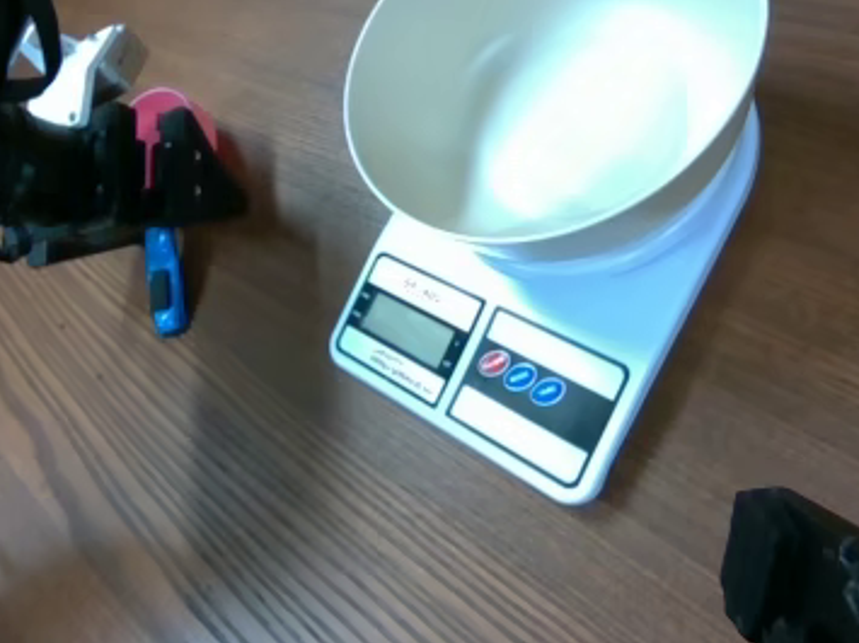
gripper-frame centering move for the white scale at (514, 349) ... right: 2.5 inches, down: 4.7 inches
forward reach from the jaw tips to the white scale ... 8.8 inches
